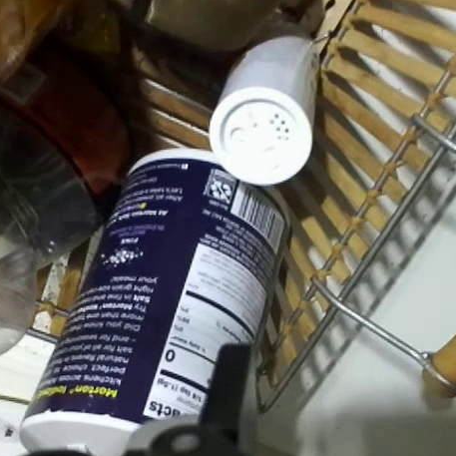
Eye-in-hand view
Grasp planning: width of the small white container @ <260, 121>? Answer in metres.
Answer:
0.038
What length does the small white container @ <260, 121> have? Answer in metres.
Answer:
0.062
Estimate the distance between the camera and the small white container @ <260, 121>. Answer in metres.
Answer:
0.286
